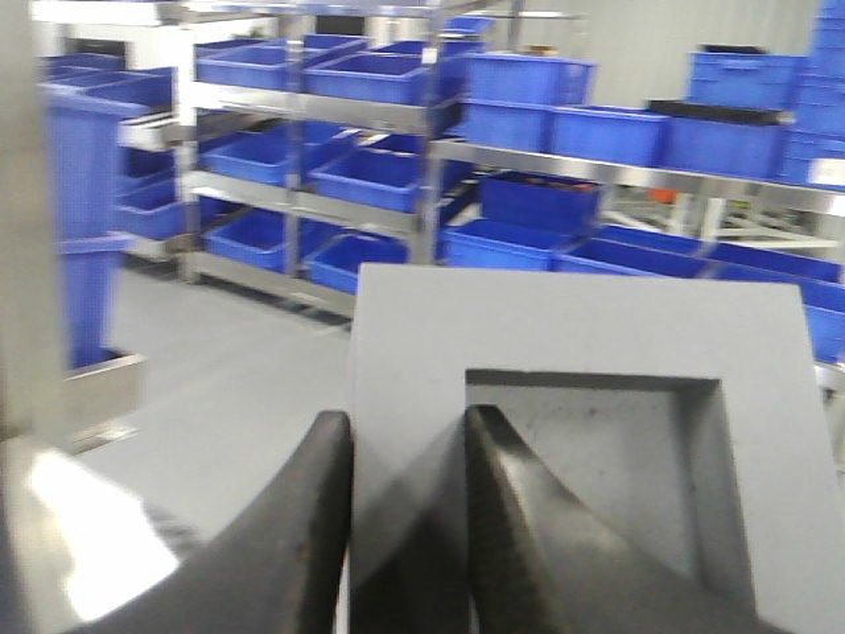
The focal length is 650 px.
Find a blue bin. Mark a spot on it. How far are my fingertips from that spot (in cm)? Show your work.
Where the fingertips would meet: at (411, 451), depth ≈ 12.0 cm
Blue bin: at (614, 135), depth ≈ 212.3 cm
Forward = object depth - fingertip depth = 212.3 - 12.0 = 200.3 cm
Right of the fingertips ≈ 66.1 cm
Down from the fingertips ≈ -52.5 cm
Distance = sqrt(forward^2 + right^2 + down^2) = sqrt(200.3^2 + 66.1^2 + (-52.5)^2) = 217.4 cm
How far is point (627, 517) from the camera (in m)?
0.123
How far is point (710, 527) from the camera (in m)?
0.122
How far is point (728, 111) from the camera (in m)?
2.018
